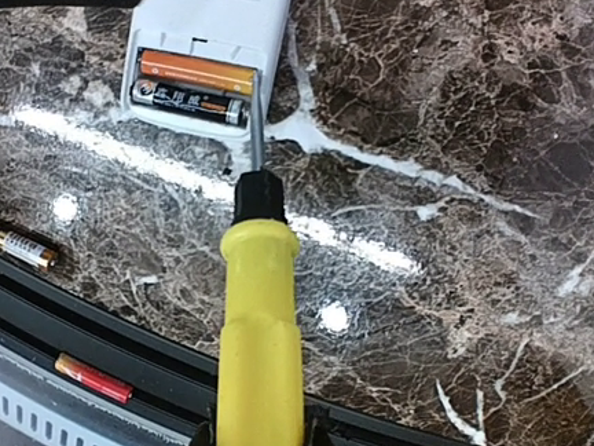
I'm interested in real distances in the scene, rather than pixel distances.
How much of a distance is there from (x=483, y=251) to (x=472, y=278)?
13 millimetres

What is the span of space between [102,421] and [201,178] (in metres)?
0.155

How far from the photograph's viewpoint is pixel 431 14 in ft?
0.507

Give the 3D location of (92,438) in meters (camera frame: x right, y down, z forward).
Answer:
(-0.117, 0.127, 0.238)

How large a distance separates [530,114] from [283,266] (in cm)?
12.1

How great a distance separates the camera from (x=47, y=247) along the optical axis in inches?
7.91

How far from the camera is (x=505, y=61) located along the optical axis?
158 mm

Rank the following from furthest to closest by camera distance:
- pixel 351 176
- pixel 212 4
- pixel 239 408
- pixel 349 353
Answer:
pixel 349 353 → pixel 351 176 → pixel 212 4 → pixel 239 408

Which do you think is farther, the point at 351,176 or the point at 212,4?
the point at 351,176

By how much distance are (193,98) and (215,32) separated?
2.5 cm

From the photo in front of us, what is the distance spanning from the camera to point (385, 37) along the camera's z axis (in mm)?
159

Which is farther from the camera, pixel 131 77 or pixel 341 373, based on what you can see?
pixel 341 373

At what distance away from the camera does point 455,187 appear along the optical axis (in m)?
0.176

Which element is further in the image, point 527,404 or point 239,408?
point 527,404

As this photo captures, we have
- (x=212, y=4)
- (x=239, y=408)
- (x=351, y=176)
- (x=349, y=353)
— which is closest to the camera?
(x=239, y=408)

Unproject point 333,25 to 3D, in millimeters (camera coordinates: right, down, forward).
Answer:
(14, -71, 159)

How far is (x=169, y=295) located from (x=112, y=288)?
0.095 ft

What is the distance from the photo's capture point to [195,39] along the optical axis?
15.0 centimetres

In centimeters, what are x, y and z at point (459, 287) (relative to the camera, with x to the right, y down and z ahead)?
(6.9, 2.7, 18.9)

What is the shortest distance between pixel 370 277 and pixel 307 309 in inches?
1.19

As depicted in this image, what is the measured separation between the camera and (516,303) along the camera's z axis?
190 millimetres

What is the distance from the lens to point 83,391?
22.7 cm

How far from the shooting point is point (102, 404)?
22.8 cm
